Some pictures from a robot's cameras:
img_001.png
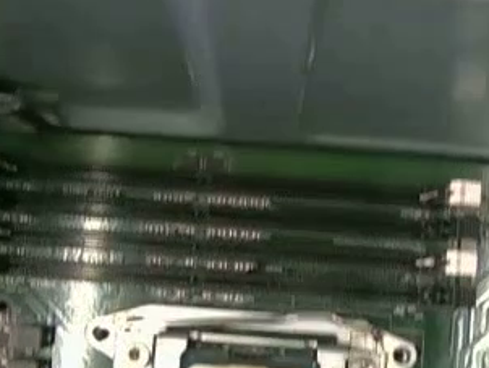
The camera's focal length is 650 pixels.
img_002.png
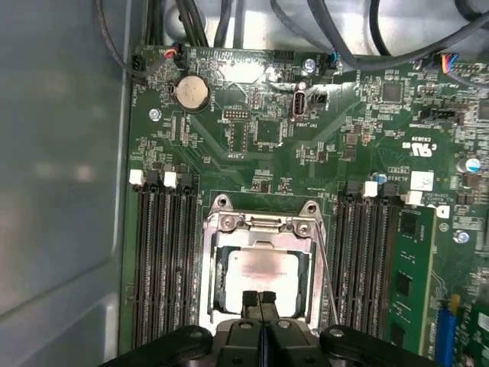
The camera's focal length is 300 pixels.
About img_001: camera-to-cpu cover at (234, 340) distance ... 0.193 m
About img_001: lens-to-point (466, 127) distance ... 0.179 m
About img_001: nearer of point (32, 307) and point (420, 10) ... Point (420, 10)
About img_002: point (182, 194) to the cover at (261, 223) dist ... 0.051 m
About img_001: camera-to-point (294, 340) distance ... 0.194 m
